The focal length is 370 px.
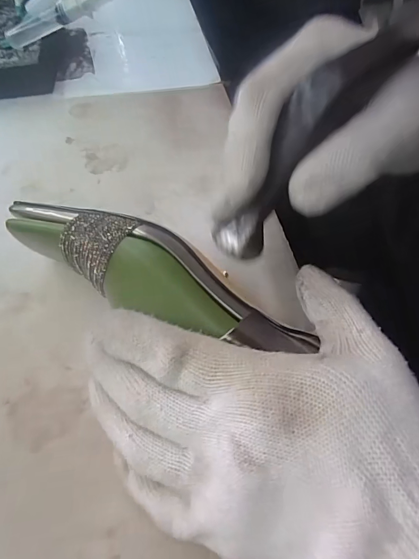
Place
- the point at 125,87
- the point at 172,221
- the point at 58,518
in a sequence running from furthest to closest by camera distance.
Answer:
the point at 125,87 → the point at 172,221 → the point at 58,518

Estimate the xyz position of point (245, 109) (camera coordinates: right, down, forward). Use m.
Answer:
(0.017, -0.081, 0.164)

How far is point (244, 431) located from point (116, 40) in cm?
41.0

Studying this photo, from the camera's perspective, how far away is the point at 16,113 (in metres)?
0.33

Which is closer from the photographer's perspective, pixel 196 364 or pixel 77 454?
pixel 196 364

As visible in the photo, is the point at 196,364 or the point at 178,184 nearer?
the point at 196,364

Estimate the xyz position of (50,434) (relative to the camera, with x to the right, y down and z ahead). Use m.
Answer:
(-0.093, 0.088, 0.230)

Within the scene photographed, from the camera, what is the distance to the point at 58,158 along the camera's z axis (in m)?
0.31

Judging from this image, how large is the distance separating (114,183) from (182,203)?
0.06 meters

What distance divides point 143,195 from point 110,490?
0.20 metres

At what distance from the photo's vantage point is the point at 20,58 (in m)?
0.32

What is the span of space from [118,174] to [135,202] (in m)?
0.04

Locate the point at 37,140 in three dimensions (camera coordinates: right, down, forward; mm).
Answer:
(-155, -128, 319)

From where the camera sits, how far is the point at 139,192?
295mm

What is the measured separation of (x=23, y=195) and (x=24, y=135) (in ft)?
0.22

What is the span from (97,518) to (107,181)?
0.23 metres

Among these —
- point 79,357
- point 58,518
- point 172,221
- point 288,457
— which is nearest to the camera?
point 288,457

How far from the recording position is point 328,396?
0.15 metres

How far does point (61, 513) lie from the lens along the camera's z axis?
0.21m

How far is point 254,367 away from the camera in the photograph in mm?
161

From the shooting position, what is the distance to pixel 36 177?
304 mm

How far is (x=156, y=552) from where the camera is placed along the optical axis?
209 millimetres

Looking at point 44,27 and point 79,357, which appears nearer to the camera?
point 79,357
